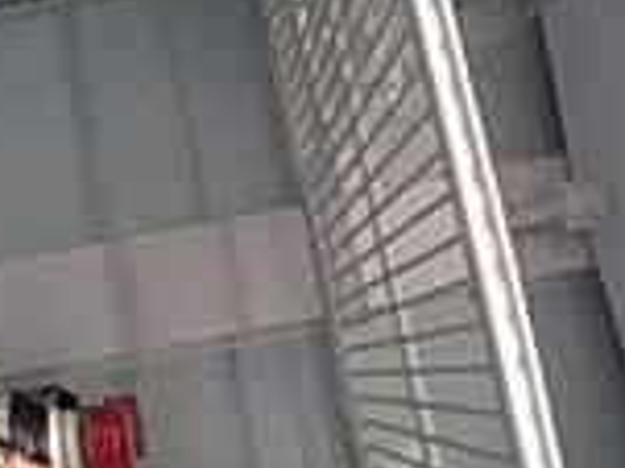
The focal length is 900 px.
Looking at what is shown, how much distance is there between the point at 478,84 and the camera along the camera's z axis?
71.0 cm

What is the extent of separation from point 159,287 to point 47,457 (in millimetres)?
293

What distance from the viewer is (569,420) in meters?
0.68

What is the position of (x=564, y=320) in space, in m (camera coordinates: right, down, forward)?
(0.179, 0.063, 0.688)

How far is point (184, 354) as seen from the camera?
0.66m

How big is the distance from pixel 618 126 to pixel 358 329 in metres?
0.21

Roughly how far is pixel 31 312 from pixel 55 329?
0.072 feet

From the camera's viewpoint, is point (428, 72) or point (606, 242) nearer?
point (428, 72)

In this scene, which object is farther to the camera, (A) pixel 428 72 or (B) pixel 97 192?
(B) pixel 97 192

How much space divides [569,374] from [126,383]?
12.60 inches

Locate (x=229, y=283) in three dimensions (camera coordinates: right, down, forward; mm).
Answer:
(-62, 36, 650)

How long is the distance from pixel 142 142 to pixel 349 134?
220mm

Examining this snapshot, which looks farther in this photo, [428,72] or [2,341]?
[2,341]

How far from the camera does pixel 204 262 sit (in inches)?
25.59

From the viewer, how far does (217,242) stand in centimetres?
65.3

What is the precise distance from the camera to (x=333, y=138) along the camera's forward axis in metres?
0.59

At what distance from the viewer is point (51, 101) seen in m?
0.67

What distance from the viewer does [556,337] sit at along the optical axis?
686 millimetres

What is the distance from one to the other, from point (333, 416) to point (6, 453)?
1.152 feet

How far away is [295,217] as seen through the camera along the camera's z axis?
0.66m

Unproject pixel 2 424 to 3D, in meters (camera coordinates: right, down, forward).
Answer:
(-0.126, 0.078, 0.350)
